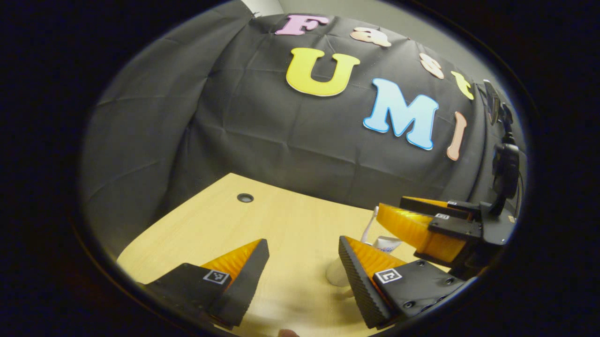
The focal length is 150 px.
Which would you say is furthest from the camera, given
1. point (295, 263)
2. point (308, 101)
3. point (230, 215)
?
point (308, 101)

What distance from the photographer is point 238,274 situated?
7.1 cm

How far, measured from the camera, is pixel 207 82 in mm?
589

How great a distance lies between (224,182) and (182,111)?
540 millimetres

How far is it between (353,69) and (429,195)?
84.5 cm

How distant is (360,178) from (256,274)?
666mm

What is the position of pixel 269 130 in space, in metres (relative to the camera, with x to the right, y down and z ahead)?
(-0.149, -0.221, 0.651)

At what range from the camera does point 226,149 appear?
2.297 feet

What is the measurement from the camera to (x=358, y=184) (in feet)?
2.25

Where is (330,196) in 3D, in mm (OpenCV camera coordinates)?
(142, 131, 717)

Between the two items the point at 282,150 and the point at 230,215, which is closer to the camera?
the point at 230,215

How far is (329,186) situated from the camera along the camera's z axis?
0.70 metres

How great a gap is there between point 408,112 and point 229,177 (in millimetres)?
944

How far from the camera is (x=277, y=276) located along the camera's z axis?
0.24 metres

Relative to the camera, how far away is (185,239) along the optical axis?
0.25 m

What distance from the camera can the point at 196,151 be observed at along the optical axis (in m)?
0.72

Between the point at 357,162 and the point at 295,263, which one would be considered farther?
the point at 357,162

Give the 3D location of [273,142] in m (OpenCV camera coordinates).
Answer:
(-0.132, -0.156, 0.668)

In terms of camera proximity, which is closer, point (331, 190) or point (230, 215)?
point (230, 215)

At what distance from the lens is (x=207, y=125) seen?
0.67m

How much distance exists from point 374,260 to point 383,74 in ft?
2.79

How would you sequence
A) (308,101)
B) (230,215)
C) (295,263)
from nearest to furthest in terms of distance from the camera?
(295,263) < (230,215) < (308,101)

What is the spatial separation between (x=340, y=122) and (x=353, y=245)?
0.60 metres
